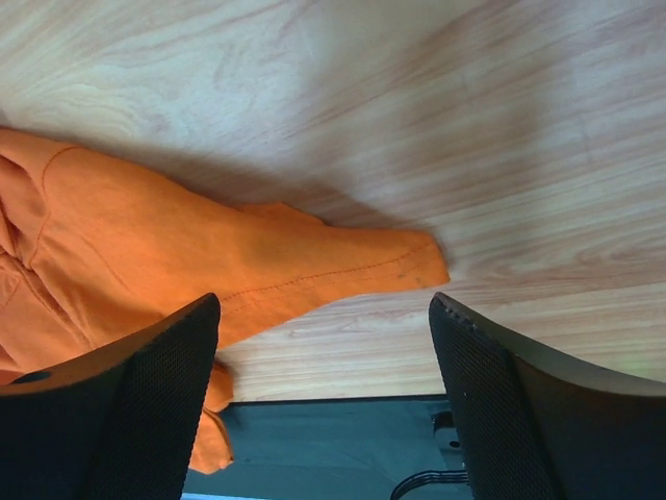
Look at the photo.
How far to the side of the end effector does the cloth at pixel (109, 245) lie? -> Left by 9.1 cm
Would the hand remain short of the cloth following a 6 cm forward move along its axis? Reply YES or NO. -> NO
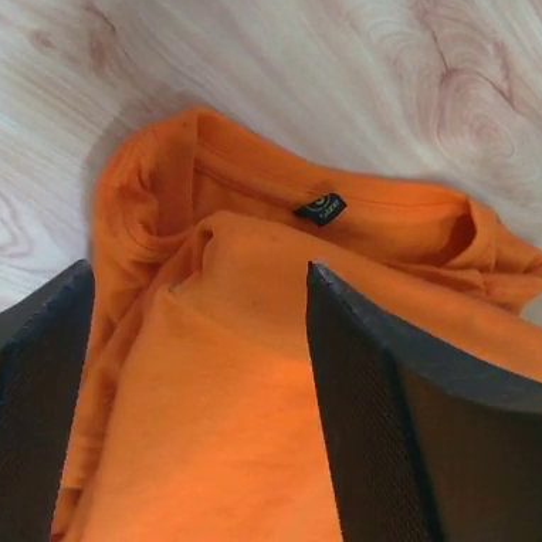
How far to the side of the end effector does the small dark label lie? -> Right by 5.6 cm
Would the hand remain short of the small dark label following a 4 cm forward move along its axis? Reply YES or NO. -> YES
